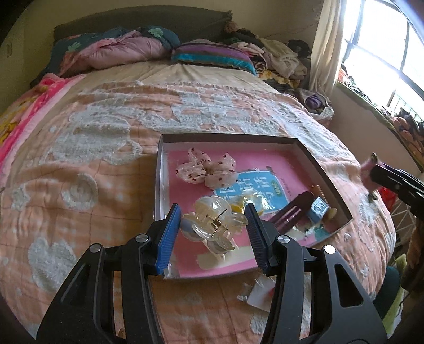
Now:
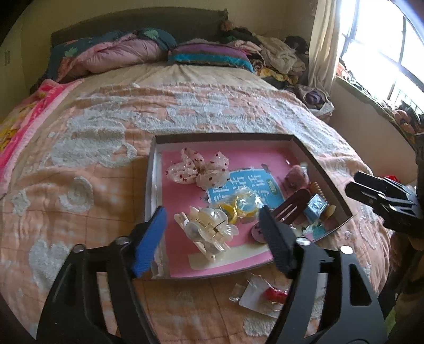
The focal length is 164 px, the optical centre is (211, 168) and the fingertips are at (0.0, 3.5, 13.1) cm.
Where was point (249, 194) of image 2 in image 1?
[256, 196]
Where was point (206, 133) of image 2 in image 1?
[212, 134]
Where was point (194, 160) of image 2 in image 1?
[202, 160]
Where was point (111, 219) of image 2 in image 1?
[116, 217]
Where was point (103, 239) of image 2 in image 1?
[109, 238]
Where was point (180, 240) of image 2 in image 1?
[189, 240]
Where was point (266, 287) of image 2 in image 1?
[273, 286]
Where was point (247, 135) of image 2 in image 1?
[252, 137]
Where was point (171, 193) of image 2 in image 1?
[179, 192]
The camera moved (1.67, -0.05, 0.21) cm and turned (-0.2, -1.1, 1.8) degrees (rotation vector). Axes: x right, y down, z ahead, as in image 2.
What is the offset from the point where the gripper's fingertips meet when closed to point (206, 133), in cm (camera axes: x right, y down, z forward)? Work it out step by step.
Match in image 1: (212, 134)
Lens distortion: small
With the camera's turn undone = (212, 134) rotated by (0.2, 1.1, -1.8) degrees = (214, 133)
Shift in x = 214 - 206 = 8 px, too small to triangulate
Estimated depth ~ 29.5 cm
Right of the camera = (x - centre x) * depth / focal length = (206 - 211) * 29.5 / 164 = -0.9 cm
Down from the camera = (y - centre y) * depth / focal length = (133 - 168) * 29.5 / 164 = -6.3 cm
Offset = (right, down, depth) - fingertips = (-0.9, -6.3, 29.5) - (0.0, 3.5, 13.1) = (-0.9, -9.8, 16.4) cm
Would the fingertips close on that exact spot? no
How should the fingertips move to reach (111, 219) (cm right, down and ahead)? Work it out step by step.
Match in image 1: (116, 217)
Lens distortion: too large to triangulate
Estimated depth ~ 18.3 cm
Right of the camera ~ -13.6 cm
Down from the camera ~ 6.9 cm
Offset = (right, down, depth) - fingertips = (-13.6, 6.9, 18.3) - (0.0, 3.5, 13.1) = (-13.6, 3.4, 5.2) cm
Would the fingertips close on that exact spot? no
